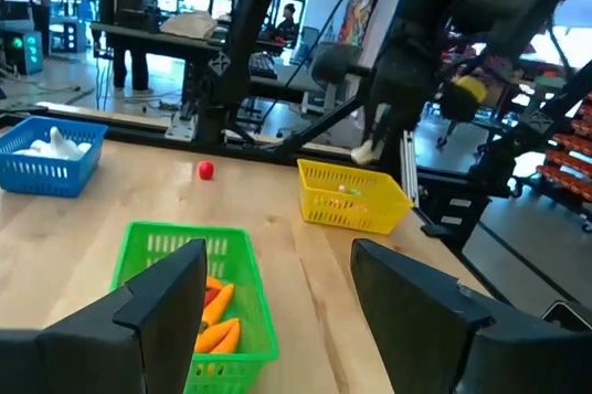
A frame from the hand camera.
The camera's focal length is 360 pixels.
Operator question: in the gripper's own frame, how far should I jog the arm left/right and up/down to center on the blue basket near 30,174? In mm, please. 276 left, 65 down
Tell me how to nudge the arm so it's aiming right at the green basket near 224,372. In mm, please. 25 left, 127 down
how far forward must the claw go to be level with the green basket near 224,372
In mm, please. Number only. 80
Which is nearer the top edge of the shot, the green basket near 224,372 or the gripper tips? the gripper tips
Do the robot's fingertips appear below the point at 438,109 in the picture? yes
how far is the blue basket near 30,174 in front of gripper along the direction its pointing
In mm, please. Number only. 319
